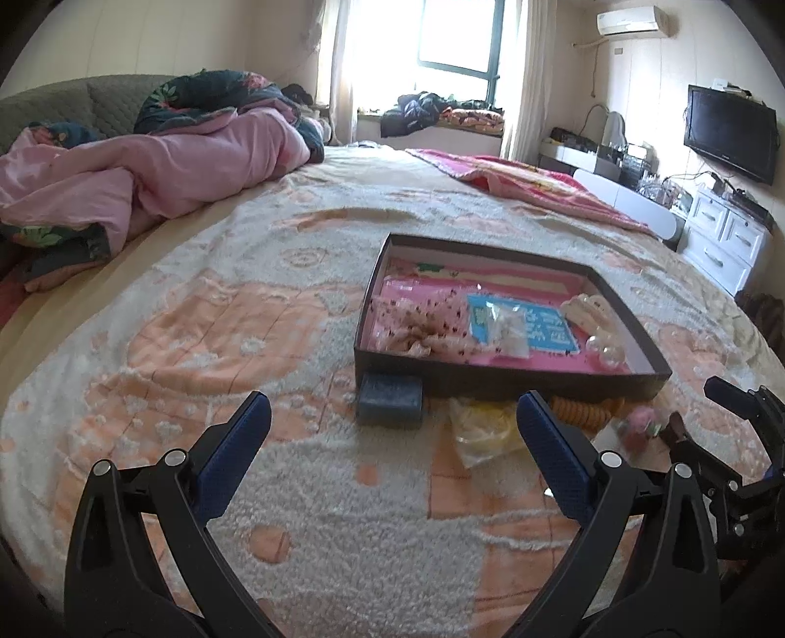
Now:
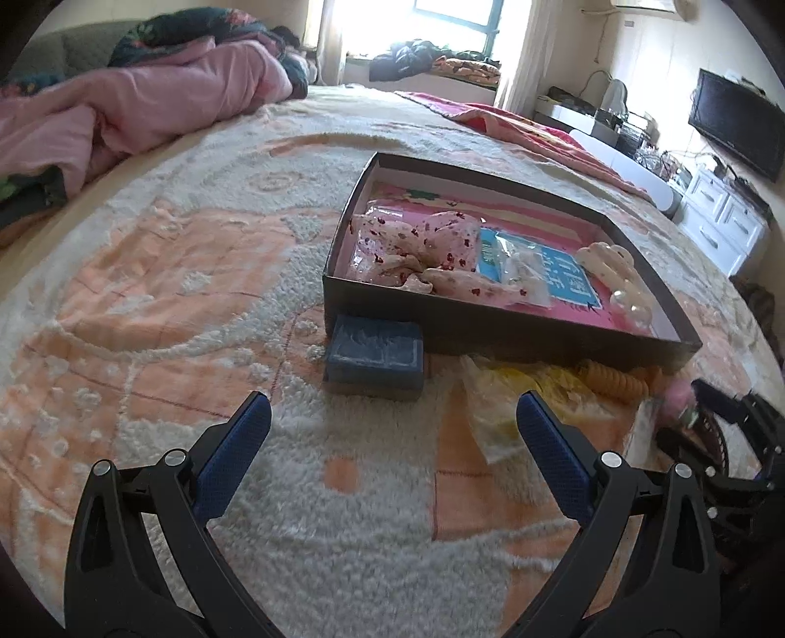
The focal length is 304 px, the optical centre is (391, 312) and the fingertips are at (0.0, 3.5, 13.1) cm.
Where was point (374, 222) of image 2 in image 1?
[388, 303]
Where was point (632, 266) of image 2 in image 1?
[609, 312]
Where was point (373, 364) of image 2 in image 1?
[388, 404]
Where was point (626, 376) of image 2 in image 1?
[590, 407]
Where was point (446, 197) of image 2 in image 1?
[450, 267]
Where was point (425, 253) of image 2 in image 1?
[426, 324]
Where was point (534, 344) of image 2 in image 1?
[509, 387]
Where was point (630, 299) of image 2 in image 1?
[602, 343]
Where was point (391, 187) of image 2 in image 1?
[403, 262]
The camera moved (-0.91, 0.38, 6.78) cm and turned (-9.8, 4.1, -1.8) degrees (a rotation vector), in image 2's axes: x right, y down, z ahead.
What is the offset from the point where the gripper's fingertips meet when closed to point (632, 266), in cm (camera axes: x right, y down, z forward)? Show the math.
Same point in image 1: (609, 312)
Lens distortion: too large to triangulate
Depth by eye ≈ 22.1 cm
Right of the camera ≈ 23.3 cm
Down from the camera ≈ -4.5 cm
From the fingertips = (right, down, depth) - fingertips = (23.3, -4.5, 22.1) - (0.0, 3.5, 13.1) = (23.3, -8.0, 9.0) cm
Between the fingers? no
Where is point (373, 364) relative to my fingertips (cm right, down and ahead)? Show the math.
Same point in image 1: (388, 404)
Lens distortion: too large to triangulate
Depth by eye ≈ 12.1 cm
Right of the camera = (x - centre x) · depth / focal length = (373 - 391) · 12.1 / 304 = -0.7 cm
Down from the camera = (y - centre y) · depth / focal length = (364 - 312) · 12.1 / 304 = 2.1 cm
From the fingertips = (right, down, depth) - fingertips = (-0.7, 2.1, 12.1) - (0.0, 3.5, 13.1) = (-0.7, -1.4, -1.0) cm
Between the fingers? maybe
